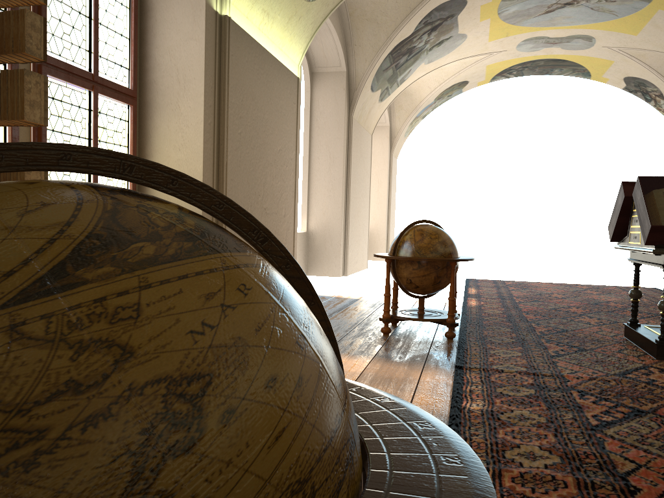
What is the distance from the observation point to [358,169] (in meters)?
16.1

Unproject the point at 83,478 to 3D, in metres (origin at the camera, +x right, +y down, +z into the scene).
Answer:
(-0.22, 0.19, 0.50)

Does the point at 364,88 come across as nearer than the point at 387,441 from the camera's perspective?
No

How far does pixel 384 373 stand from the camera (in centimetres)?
526

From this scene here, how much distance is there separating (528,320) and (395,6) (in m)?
8.49

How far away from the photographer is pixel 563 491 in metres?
2.92

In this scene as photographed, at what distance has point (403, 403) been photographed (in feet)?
3.77

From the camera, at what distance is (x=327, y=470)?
0.69 meters

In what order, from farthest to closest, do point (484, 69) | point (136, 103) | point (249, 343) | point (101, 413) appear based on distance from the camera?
point (484, 69) > point (136, 103) > point (249, 343) > point (101, 413)

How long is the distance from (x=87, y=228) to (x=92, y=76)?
21.0 feet

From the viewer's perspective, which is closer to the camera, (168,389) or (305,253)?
(168,389)

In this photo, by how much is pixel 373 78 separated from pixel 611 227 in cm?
919

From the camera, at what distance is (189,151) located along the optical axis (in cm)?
713

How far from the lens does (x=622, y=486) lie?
2.98 metres

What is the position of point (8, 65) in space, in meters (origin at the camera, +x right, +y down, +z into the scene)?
(-2.93, -1.76, 5.21)

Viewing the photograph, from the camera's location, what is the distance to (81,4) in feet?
20.1

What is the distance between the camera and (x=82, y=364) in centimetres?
54

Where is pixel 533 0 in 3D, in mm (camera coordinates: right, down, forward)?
(5346, -6869, 15217)

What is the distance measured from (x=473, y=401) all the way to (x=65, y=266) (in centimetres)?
416

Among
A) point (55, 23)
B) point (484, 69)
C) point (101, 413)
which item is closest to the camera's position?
point (101, 413)

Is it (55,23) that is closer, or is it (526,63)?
(55,23)

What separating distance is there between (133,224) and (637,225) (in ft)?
22.8

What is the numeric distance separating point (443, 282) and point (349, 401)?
639 centimetres
